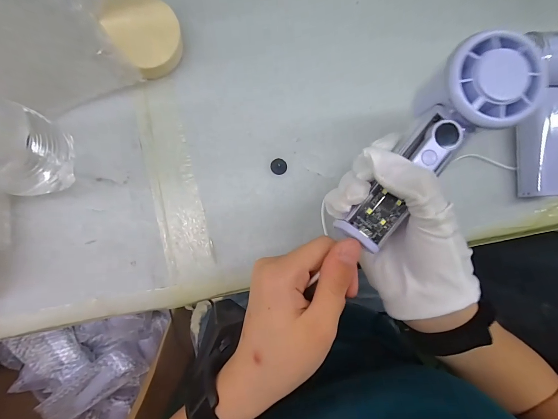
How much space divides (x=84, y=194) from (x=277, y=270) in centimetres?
19.0

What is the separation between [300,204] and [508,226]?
0.213 metres

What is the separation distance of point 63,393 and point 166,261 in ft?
1.985

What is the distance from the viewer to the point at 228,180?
0.268 metres

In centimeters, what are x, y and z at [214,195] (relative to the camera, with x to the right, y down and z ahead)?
(-5.8, -1.3, 26.5)

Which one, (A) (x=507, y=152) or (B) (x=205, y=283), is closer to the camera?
(B) (x=205, y=283)

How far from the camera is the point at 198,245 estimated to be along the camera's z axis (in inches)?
10.17

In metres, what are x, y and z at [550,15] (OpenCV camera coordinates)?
(0.316, -0.225, 0.336)

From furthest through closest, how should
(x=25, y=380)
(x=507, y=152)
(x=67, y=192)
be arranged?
(x=25, y=380) → (x=507, y=152) → (x=67, y=192)

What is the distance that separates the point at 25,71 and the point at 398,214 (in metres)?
0.278

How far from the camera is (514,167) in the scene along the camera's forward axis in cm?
29.2

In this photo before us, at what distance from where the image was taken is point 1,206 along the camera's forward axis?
230 millimetres

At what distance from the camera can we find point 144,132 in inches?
10.39

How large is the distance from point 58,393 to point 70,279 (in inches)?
22.29

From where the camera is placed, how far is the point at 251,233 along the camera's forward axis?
26.6 centimetres

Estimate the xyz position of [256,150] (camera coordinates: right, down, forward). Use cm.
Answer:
(-2.1, -5.5, 27.2)

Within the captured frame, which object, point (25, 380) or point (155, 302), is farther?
point (25, 380)

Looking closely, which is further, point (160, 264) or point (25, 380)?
point (25, 380)

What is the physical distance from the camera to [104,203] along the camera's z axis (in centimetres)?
25.4

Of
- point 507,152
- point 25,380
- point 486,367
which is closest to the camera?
point 486,367

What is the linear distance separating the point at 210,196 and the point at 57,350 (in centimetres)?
65.4

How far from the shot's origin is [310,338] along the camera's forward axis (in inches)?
6.45

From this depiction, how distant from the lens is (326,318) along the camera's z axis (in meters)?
0.164
